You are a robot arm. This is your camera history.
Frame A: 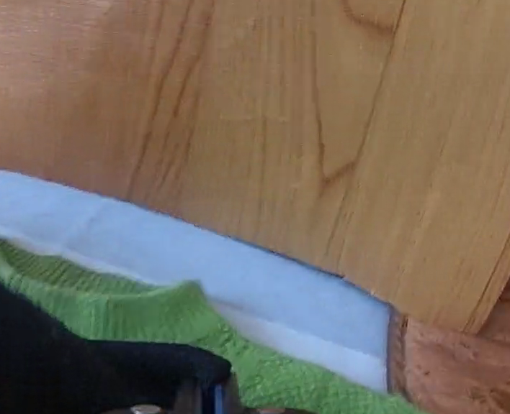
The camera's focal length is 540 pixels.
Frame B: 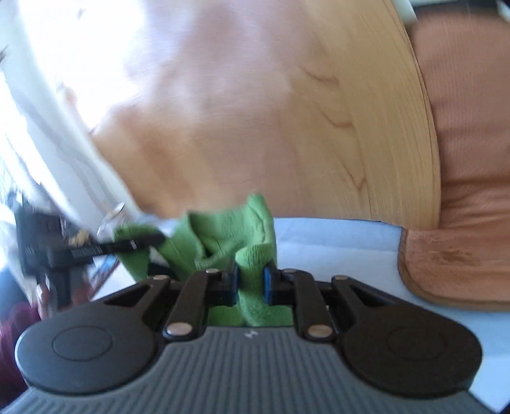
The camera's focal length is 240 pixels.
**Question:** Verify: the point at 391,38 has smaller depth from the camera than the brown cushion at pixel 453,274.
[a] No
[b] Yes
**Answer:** b

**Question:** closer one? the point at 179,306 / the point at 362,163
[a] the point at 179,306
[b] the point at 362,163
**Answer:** a

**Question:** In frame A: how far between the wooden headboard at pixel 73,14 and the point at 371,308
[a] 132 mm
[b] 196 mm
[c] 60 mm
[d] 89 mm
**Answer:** b

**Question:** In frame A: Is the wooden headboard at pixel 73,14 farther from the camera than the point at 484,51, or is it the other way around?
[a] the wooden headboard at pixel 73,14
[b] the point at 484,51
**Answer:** a

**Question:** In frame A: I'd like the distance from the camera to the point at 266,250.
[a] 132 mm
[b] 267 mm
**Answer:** b

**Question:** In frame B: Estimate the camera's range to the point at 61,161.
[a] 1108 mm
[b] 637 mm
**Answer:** b

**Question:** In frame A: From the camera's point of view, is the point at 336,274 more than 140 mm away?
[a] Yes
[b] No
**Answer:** a

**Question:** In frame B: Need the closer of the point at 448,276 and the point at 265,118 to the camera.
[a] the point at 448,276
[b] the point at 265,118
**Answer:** a

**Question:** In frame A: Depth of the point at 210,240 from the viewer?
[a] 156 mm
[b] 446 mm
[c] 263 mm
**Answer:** c

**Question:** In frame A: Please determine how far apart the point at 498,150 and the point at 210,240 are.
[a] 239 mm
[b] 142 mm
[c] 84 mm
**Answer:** b

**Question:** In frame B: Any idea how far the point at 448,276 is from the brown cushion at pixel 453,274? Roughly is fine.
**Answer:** 7 mm.

